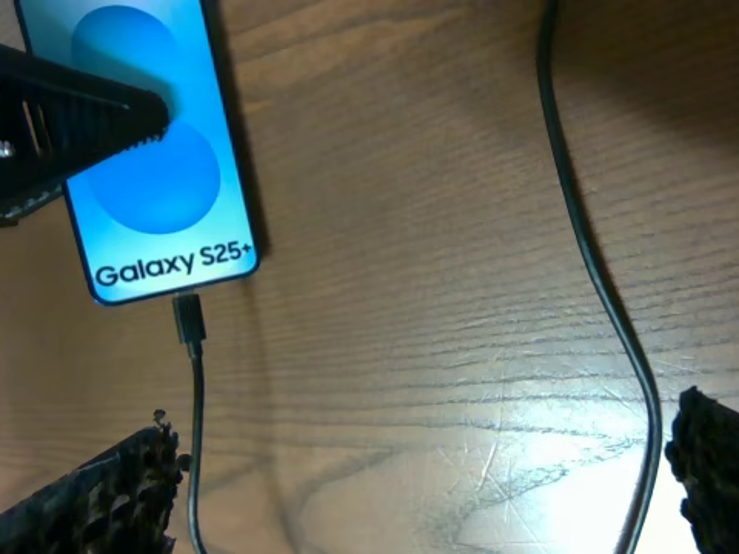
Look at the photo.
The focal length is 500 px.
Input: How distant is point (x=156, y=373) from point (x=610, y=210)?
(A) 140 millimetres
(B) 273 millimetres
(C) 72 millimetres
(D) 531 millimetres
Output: (B)
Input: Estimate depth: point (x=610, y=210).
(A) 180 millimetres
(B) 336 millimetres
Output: (A)
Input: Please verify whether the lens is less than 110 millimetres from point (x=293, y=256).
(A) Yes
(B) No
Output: (B)
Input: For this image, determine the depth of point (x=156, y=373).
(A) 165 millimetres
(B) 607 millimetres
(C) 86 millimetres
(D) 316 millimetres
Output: (D)
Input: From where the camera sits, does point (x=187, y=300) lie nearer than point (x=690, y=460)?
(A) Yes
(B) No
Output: (B)
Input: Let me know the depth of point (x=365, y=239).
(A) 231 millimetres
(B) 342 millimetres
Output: (A)
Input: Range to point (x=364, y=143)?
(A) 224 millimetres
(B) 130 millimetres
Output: (A)
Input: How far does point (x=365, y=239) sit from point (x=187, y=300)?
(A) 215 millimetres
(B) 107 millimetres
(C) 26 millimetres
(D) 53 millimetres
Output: (B)
